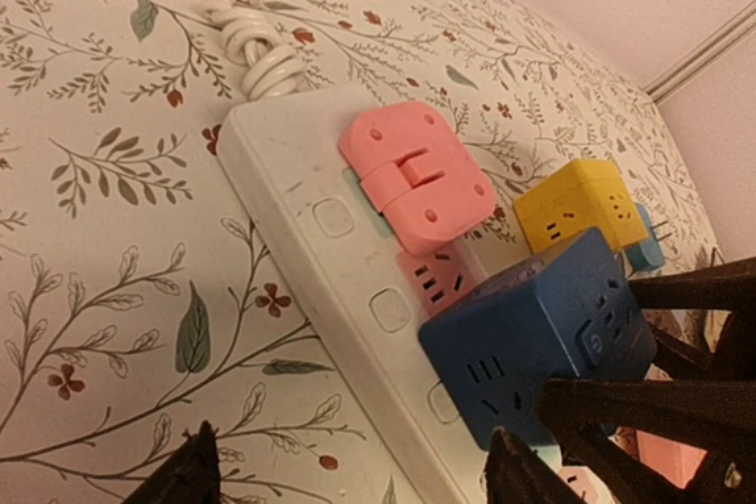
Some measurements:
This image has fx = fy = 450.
> If we keep only the pixel columns to the right of the dark blue plug block located at (560,313)'s center, is the white power strip located at (335,252)'s center kept?
a. no
b. yes
a. no
> If the yellow cube located at (584,195) were mistakenly moved to exactly where the white power strip located at (335,252) is, would it shift to the right or left?
a. right
b. left
b. left
> If the dark blue plug block located at (560,313) were pushed to the left in the image, would it end up nearer the photo's centre?
a. yes
b. no
a. yes
> To touch the yellow cube located at (584,195), would the camera have to travel farther than the dark blue plug block located at (560,313) is from it?
a. yes
b. no
a. yes
